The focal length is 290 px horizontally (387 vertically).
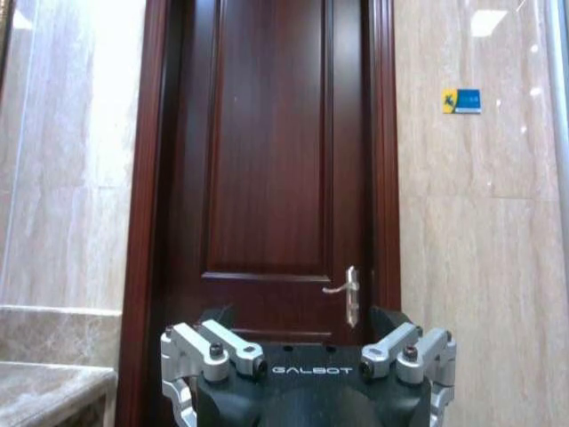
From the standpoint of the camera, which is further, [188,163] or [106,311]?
[188,163]

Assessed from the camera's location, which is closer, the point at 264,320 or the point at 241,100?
the point at 264,320

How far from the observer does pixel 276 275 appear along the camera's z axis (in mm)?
979

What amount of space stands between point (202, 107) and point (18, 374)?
79.1cm

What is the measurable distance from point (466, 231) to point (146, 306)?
985 millimetres

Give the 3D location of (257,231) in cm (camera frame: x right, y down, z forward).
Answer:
(-11.1, 4.0, 99.8)

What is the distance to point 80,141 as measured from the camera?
37.32 inches

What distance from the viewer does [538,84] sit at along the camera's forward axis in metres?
0.94

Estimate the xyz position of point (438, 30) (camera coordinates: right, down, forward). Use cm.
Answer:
(50.4, -47.0, 97.7)

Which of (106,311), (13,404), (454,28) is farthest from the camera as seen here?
(454,28)

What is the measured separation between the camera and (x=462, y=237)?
88.5cm

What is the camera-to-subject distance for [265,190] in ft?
3.33

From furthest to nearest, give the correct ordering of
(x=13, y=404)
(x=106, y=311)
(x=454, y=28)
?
1. (x=454, y=28)
2. (x=106, y=311)
3. (x=13, y=404)

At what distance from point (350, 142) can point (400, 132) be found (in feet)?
0.56

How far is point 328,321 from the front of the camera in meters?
0.96

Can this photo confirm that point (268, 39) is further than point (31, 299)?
Yes

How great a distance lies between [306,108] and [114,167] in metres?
0.66

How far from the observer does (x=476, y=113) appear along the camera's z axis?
934 millimetres

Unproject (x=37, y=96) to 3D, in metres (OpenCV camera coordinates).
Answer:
(-0.848, -0.301, 0.967)

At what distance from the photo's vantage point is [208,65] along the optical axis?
107.2 cm

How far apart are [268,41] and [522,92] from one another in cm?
86.8

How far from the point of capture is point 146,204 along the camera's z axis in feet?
2.93

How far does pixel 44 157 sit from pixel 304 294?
918 millimetres
